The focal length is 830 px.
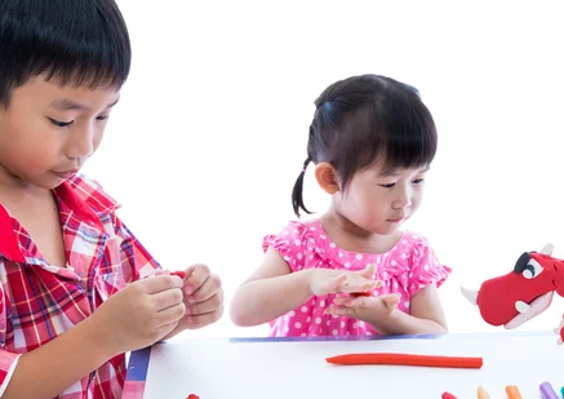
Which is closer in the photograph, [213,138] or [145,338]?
[145,338]

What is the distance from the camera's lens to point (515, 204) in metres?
2.00

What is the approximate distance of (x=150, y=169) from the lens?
1.91 m

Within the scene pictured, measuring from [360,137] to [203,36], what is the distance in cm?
84

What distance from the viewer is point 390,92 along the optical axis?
1113 millimetres

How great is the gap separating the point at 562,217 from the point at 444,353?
1205 mm

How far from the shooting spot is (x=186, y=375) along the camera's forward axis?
2.84 feet

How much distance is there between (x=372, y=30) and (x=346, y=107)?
78 centimetres

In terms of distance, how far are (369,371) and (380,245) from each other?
0.34 meters

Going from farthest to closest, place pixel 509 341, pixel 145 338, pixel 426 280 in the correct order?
pixel 426 280 > pixel 509 341 > pixel 145 338

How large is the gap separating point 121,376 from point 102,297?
0.35 feet

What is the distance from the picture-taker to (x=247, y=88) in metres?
1.89

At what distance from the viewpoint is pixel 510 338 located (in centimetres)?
97

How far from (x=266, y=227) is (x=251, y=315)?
833 mm

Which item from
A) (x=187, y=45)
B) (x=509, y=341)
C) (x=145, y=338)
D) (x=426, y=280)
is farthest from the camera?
(x=187, y=45)

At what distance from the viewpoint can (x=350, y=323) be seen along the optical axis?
3.84ft

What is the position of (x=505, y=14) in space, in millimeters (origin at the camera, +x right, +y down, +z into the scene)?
(501, -415, 1884)

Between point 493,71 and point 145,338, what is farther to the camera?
point 493,71

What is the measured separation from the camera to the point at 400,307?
1.18 meters

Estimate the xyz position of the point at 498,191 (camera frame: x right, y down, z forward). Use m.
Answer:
(0.52, -0.02, 1.99)

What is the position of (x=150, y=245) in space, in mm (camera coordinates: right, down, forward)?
(-302, 107, 1897)

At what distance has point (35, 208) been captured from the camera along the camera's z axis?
35.5 inches

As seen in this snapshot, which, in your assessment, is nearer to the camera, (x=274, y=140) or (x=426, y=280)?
(x=426, y=280)
